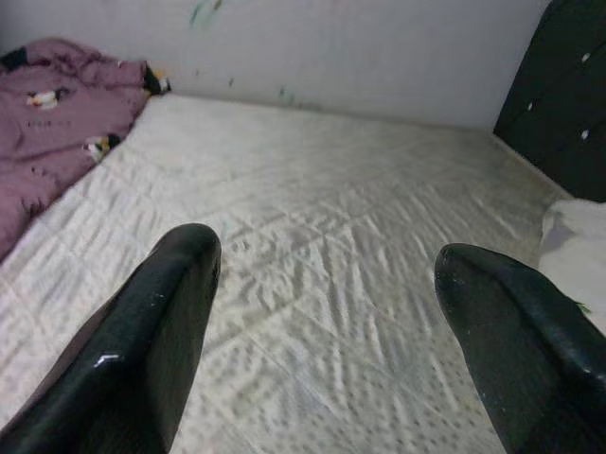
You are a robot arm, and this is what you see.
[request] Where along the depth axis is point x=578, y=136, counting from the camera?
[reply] 111.1 cm, roughly.
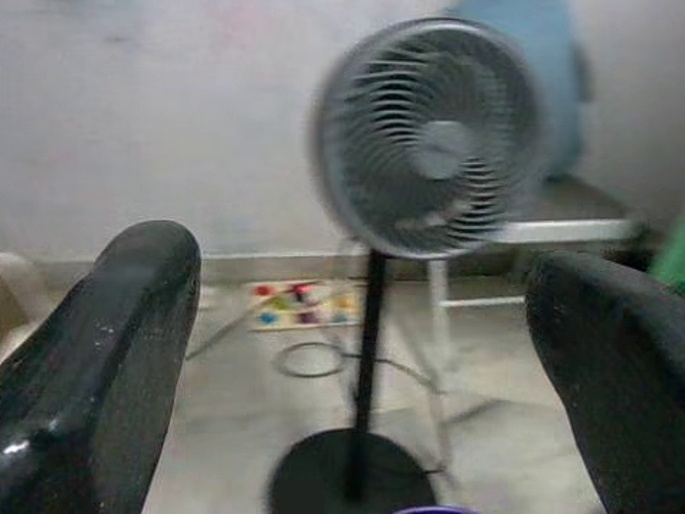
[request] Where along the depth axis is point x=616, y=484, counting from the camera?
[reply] 7.8 cm, roughly.
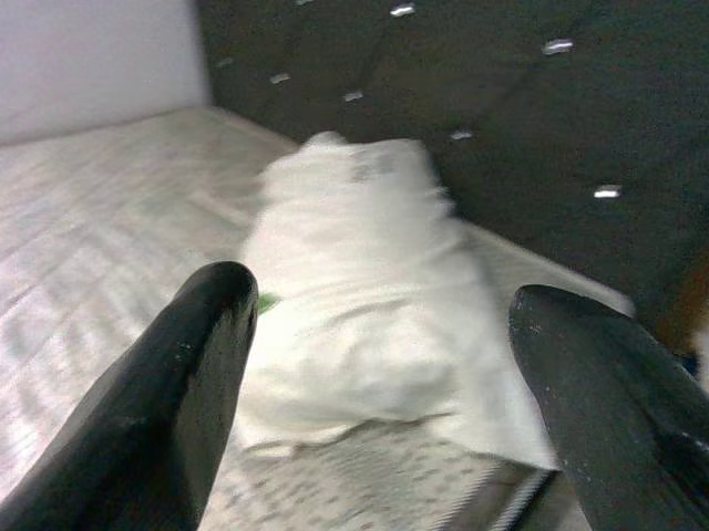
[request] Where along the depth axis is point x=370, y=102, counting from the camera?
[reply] 93.3 cm, roughly.
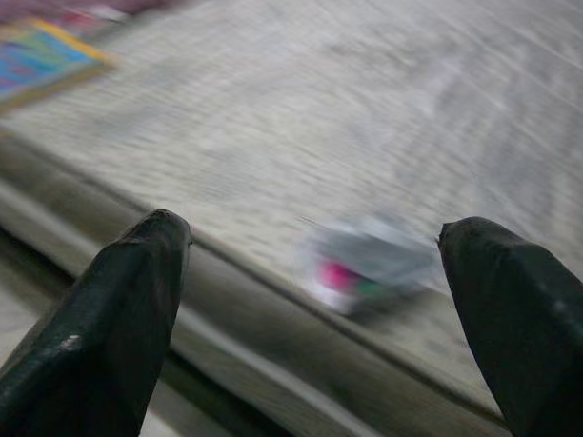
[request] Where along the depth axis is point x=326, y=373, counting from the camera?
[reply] 27.3 cm, roughly.
